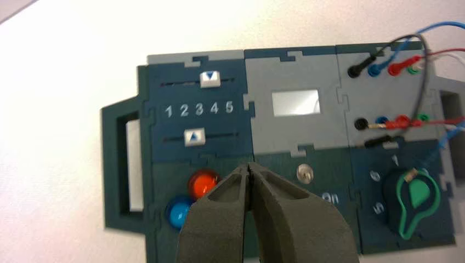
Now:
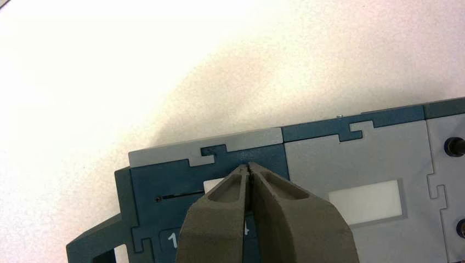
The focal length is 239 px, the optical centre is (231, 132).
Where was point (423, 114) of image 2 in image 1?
[335, 50]
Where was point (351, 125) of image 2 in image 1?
[288, 52]
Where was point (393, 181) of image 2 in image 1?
[314, 89]
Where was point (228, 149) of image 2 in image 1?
[209, 59]
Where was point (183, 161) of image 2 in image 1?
[181, 63]
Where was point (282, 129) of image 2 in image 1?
[244, 50]
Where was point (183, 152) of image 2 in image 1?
[181, 58]
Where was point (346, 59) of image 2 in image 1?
[302, 35]
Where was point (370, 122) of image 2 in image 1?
[301, 52]
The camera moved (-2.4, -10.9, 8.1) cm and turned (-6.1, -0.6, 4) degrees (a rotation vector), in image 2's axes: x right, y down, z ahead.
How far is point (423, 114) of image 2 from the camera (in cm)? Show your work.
Match in image 1: (335, 50)
Lens distortion: small
Corrected for the turn = (335, 50) rotated by (6.1, 0.6, -4) degrees = (336, 12)
Shift in y = 12 − 114 = -102 px
Pixels from centre = 12 − 132 = -120 px
Depth = (focal length × move down − pixels from centre × move ahead) / shift = (239 × (-10.9) − (-120) × 8.1) / (-102) = (-2605.1 − (-972)) / (-102) = -1633.1 / (-102) = 16.0 cm
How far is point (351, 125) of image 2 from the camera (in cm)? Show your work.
Match in image 1: (288, 52)
Lens distortion: small
Corrected for the turn = (288, 52) rotated by (6.1, 0.6, -4) degrees = (286, 18)
Shift in y = 18 − 125 = -107 px
Pixels from centre = 18 − 132 = -114 px
Depth = (focal length × move down − pixels from centre × move ahead) / shift = (239 × (-10.9) − (-114) × 8.1) / (-107) = (-2605.1 − (-923.4)) / (-107) = -1681.7 / (-107) = 15.7 cm
